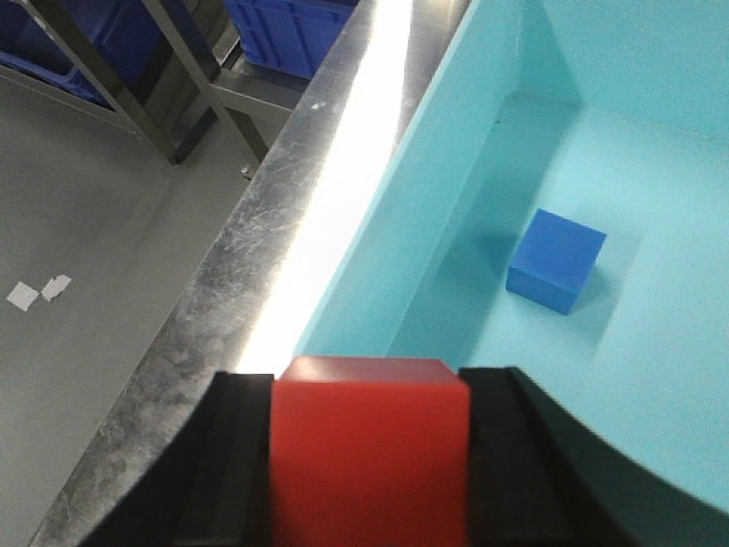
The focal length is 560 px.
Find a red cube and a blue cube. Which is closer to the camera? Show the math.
Red cube: pixel (370, 432), depth ~ 9.1 cm
Blue cube: pixel (555, 256), depth ~ 27.1 cm
Depths: 9.1 < 27.1
Closer: red cube
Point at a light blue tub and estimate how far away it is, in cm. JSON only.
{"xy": [578, 108], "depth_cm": 34.3}
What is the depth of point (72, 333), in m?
1.202
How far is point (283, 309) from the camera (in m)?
0.321
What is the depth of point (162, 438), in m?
0.300
